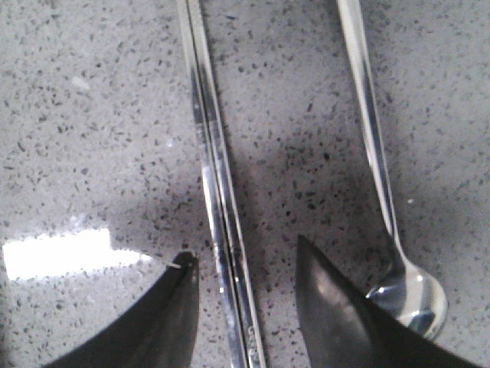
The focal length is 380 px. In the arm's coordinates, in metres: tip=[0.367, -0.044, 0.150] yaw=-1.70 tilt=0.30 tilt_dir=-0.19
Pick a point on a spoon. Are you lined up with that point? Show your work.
Spoon: at (407, 293)
Spot straight below the gripper: (249, 249)
Error right in the picture ≈ 0.063 m
Error up in the picture ≈ -0.020 m
Picture right, in the arm's axes = (cos(yaw), sin(yaw)) = (cos(-1.70), sin(-1.70)) = (-0.129, -0.992)
Picture up, in the arm's axes = (-sin(yaw), cos(yaw)) = (0.992, -0.129)
Move = error right × picture right + error up × picture up = 0.063 × (-0.129, -0.992) + (-0.020) × (0.992, -0.129) = (-0.028, -0.060) m
Target = tip + move = (0.367, -0.044) + (-0.028, -0.060) = (0.339, -0.104) m
Length of the move = √((-0.028)² + (-0.060)²) = 0.066 m
Lined up (within 0.02 m)? 0.066 ≥ 0.02, so no
